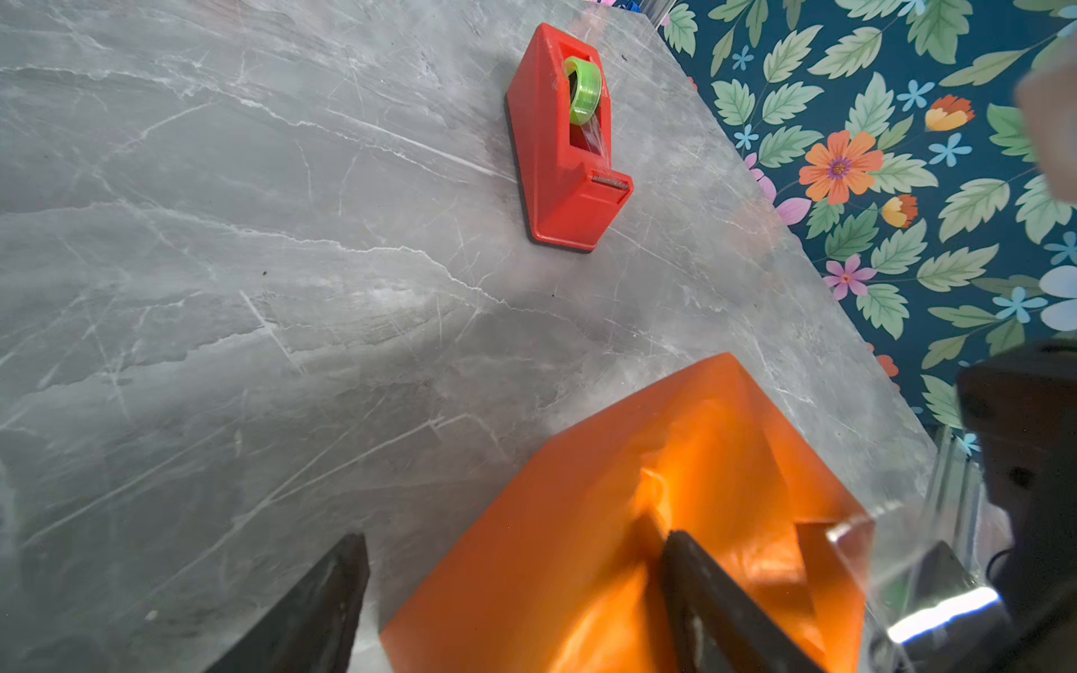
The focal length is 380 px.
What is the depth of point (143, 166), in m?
0.193
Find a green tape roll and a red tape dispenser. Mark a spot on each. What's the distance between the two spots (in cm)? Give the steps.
Green tape roll: at (585, 75), depth ≈ 27.6 cm
Red tape dispenser: at (578, 192), depth ≈ 25.7 cm
Gap across the image ≈ 8.8 cm
Depth gap = 27.6 - 25.7 = 1.9 cm
Distance = √(gap across the image² + depth gap²) = √(8.8² + 1.9²) = 9.0 cm
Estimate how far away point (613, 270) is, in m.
0.328
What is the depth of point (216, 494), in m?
0.160
